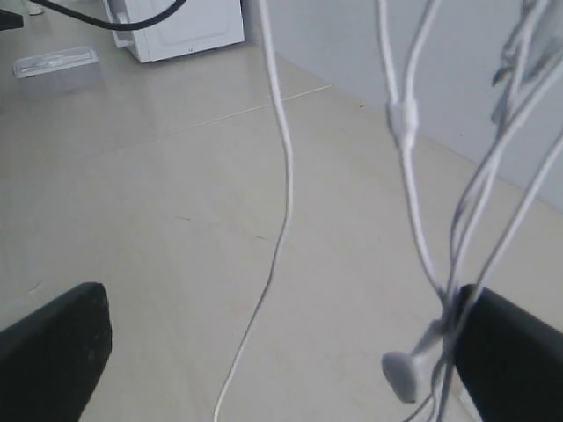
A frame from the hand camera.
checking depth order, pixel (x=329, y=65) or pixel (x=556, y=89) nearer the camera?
Pixel (x=556, y=89).

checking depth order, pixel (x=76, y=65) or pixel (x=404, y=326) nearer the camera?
Pixel (x=404, y=326).

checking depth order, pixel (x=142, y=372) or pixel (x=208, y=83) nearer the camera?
Pixel (x=142, y=372).

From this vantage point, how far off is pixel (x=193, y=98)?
97.3 cm.

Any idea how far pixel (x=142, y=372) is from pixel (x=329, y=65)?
73.7 cm.

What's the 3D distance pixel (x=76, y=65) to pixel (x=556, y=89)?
97.8 cm.

